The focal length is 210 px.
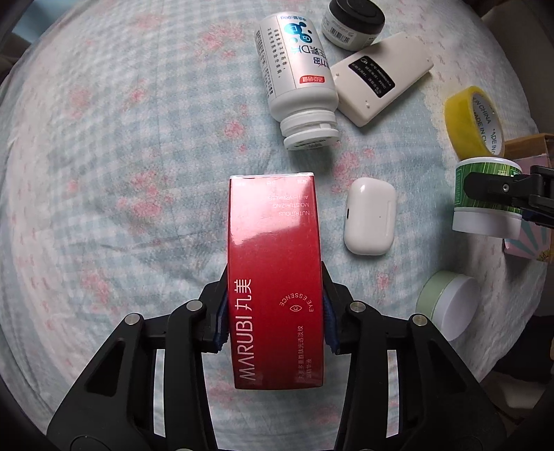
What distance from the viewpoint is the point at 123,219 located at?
0.461ft

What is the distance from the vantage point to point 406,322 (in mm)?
70

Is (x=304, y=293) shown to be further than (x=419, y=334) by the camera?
Yes

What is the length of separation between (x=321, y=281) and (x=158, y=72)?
20.5 cm

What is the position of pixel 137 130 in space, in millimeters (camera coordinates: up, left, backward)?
(75, 114, -135)

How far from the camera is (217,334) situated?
70 mm

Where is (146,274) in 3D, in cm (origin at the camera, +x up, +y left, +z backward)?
(-4.0, 10.4, -14.6)

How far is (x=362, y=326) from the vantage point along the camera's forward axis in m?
0.067

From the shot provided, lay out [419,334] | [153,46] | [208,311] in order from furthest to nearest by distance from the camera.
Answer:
[153,46] → [208,311] → [419,334]

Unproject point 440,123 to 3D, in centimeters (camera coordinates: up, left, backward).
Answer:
(10.7, -17.8, -16.2)

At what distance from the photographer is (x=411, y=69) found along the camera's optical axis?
0.139 m

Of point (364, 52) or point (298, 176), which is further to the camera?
point (364, 52)

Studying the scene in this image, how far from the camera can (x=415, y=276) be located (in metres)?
0.169

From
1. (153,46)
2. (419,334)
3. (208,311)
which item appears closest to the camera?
(419,334)

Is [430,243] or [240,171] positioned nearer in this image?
[240,171]

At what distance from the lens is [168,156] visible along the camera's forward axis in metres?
0.140

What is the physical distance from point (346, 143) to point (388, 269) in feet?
0.367

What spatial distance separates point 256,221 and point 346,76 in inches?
5.51

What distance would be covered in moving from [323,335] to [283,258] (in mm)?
39

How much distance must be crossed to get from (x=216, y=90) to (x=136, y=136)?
75mm

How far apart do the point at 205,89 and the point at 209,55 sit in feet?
0.123

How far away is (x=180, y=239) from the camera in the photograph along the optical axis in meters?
0.147

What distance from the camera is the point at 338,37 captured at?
13.3 cm
